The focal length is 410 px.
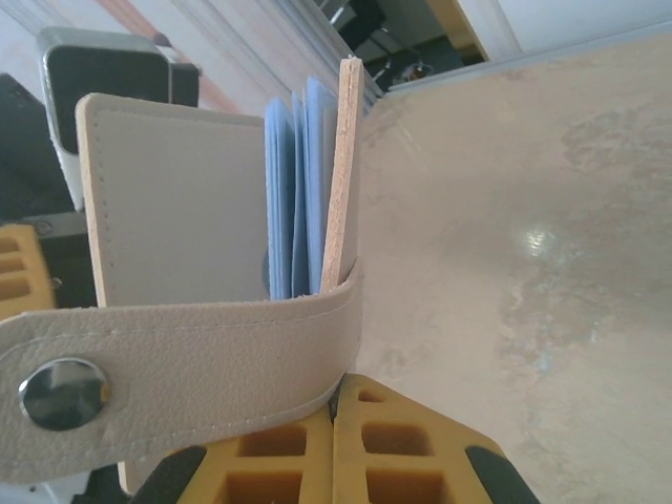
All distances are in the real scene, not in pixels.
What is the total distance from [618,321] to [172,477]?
1.160 ft

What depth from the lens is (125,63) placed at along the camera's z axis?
15.6cm

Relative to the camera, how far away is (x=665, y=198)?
345mm

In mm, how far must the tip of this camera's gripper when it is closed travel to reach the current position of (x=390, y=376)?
353

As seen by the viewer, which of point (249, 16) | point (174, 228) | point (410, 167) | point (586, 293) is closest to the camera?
point (174, 228)

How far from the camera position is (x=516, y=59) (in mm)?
612

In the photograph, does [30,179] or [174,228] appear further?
[30,179]

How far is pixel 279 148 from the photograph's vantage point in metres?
0.097

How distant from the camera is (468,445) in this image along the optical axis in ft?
0.208

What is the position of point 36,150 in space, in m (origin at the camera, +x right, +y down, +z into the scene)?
(-0.154, -0.051, 0.213)

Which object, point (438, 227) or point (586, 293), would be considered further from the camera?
point (438, 227)

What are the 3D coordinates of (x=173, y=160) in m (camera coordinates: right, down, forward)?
(-0.045, -0.025, 0.116)

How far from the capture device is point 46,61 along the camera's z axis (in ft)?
0.469

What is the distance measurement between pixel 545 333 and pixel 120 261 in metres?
0.339

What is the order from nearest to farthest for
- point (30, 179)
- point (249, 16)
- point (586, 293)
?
point (30, 179) < point (586, 293) < point (249, 16)

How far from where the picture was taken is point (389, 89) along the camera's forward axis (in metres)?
0.860

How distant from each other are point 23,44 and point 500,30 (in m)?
0.733

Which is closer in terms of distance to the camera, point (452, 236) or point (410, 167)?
point (452, 236)

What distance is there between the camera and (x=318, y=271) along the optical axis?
0.091m

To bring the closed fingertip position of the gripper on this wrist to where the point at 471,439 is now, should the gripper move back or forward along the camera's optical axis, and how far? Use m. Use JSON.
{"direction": "back", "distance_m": 0.028}

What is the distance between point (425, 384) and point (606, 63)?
0.428 metres

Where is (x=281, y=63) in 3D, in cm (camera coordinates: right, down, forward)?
(-9.8, -35.5, 78.6)

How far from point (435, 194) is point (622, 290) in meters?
0.267

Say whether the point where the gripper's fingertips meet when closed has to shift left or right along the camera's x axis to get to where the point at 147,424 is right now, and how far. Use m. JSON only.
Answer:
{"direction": "left", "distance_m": 0.028}

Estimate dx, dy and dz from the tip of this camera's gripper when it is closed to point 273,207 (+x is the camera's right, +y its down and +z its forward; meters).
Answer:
(-0.015, -0.044, 0.005)

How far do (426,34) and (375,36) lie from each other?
1.120ft

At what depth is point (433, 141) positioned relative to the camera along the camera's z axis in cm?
63.4
